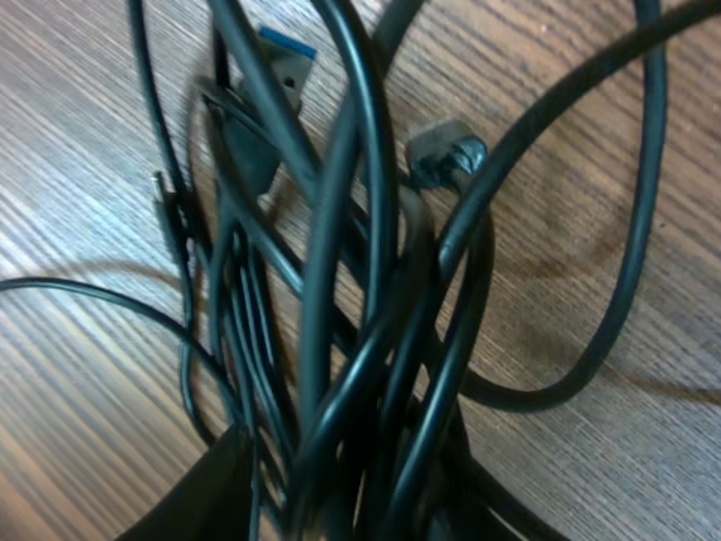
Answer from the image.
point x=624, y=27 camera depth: 0.11 m
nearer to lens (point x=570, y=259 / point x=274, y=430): point x=570, y=259
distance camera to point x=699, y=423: 0.12 m
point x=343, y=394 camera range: 0.07 m
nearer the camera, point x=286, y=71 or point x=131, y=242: point x=286, y=71
